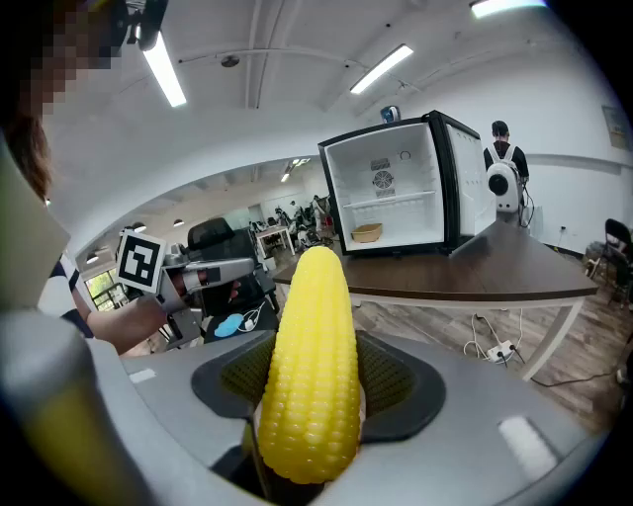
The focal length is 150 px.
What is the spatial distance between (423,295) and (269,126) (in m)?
3.67

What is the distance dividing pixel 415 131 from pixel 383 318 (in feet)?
4.57

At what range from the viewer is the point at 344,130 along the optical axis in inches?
127.34

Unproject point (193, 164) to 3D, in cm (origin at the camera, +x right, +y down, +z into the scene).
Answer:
(-227.7, -163.6, 204.0)

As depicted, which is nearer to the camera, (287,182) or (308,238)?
(308,238)

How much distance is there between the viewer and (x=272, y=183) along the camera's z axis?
4.68 m

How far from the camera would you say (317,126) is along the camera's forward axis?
290.8 cm

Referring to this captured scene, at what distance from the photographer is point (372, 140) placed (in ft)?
1.57

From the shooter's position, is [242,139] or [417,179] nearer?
[417,179]

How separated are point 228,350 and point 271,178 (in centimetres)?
544.5

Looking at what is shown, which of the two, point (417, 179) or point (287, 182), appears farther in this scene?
point (287, 182)

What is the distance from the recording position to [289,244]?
4.22 meters

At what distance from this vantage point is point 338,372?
0.08 m

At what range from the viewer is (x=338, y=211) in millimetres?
583

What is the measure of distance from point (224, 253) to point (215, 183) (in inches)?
162.86

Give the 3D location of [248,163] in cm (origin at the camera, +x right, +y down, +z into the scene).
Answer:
(-131.5, -173.1, 248.3)

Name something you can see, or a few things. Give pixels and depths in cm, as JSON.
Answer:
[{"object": "yellow corn cob", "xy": [312, 371], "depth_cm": 8.0}, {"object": "small fridge", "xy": [403, 185], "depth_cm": 61.5}]

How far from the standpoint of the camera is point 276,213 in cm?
491.2
